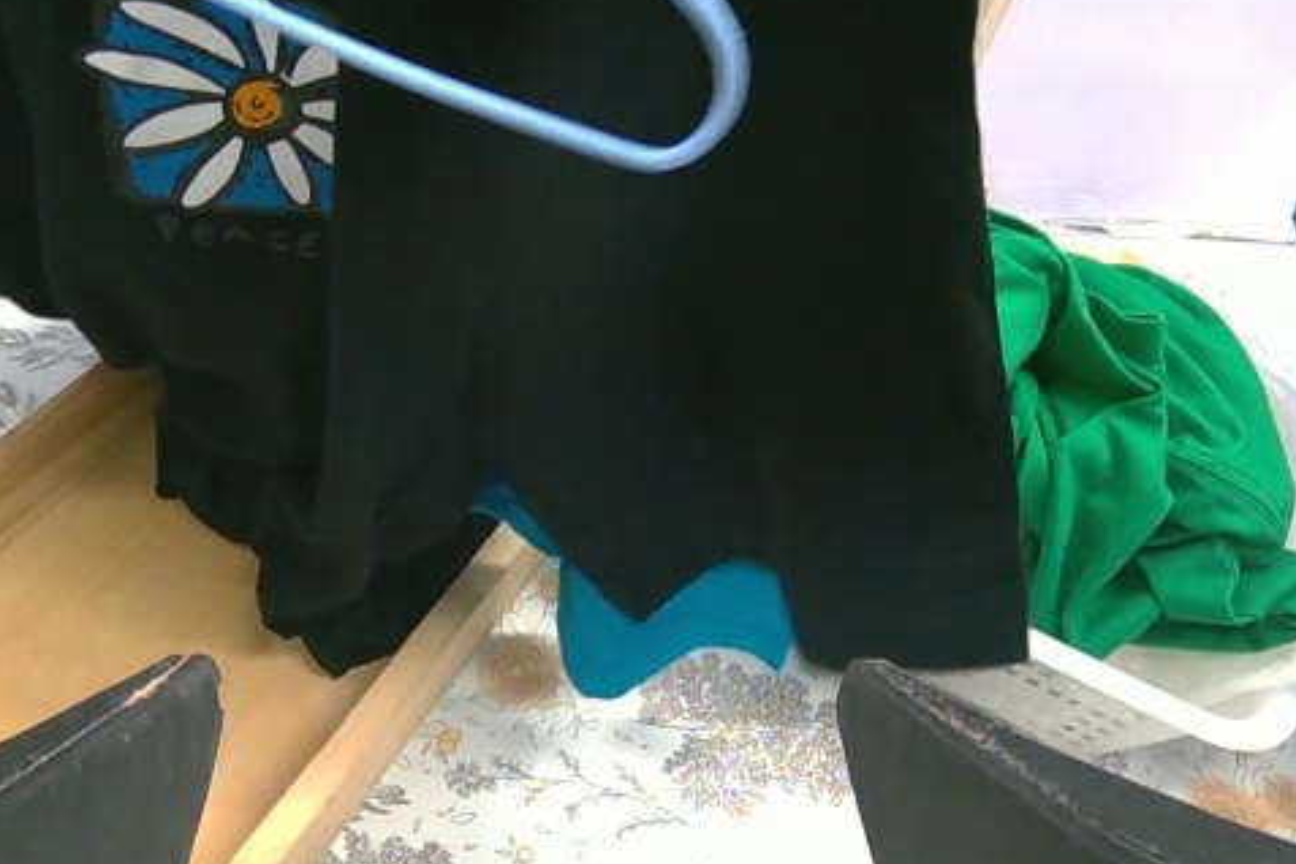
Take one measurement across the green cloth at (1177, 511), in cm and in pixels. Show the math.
True size ≈ 16.6 cm
Edge pixels: (1152, 275), (1192, 648)
Apparent size = √((1192 - 1152)² + (648 - 275)²) = 375 px
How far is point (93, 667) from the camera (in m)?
0.490
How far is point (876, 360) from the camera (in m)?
0.257
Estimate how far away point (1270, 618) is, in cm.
44.0
